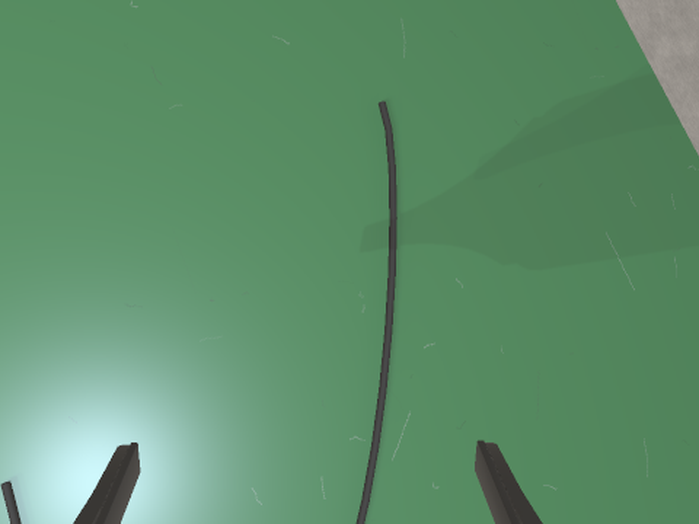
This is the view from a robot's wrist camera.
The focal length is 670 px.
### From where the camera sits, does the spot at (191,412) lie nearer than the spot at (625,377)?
Yes

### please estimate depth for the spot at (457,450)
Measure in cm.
30.6

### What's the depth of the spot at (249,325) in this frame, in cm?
27.5

